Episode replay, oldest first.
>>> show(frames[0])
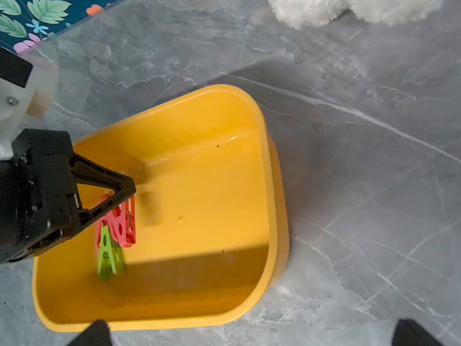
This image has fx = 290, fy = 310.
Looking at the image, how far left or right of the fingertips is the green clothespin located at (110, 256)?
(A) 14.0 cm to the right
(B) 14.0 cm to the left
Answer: (B)
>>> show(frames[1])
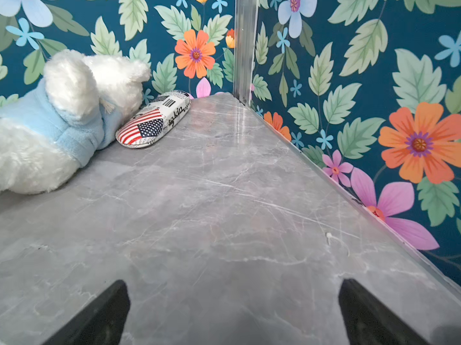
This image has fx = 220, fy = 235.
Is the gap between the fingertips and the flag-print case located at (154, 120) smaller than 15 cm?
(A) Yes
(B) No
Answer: (B)
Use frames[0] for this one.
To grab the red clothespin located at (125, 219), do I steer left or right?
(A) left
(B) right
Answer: (A)
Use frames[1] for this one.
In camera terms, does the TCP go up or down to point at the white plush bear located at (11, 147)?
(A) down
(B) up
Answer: (B)
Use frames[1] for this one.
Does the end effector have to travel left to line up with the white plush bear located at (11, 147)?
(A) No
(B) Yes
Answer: (B)
